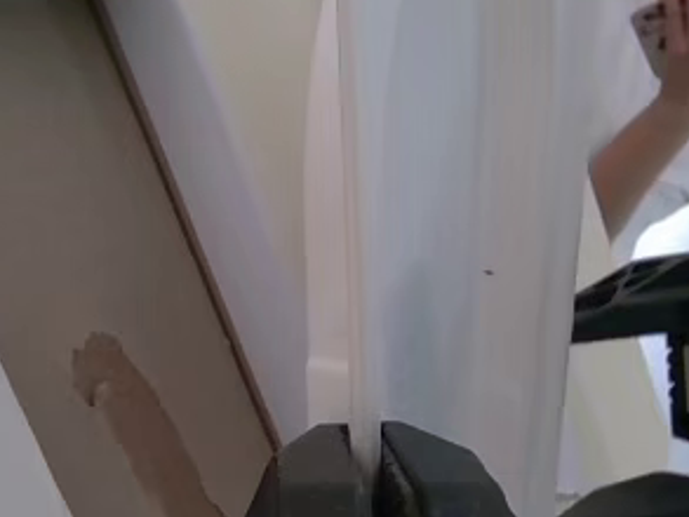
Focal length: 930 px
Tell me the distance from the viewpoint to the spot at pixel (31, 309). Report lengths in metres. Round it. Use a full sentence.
In camera coordinates, the spot at pixel (31, 309) has a depth of 0.17 m.
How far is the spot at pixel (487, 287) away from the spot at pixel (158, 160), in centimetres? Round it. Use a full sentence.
Measured point to point, the spot at pixel (487, 287) and the spot at pixel (158, 160) are 10 cm apart.
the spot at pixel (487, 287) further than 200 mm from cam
no
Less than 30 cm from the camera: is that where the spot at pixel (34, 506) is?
yes
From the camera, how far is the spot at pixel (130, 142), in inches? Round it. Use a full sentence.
The z-distance from the camera to the spot at pixel (130, 142) is 8 in.
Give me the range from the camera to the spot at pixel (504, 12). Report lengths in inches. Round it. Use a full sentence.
The distance from the camera to the spot at pixel (504, 12) is 6 in.
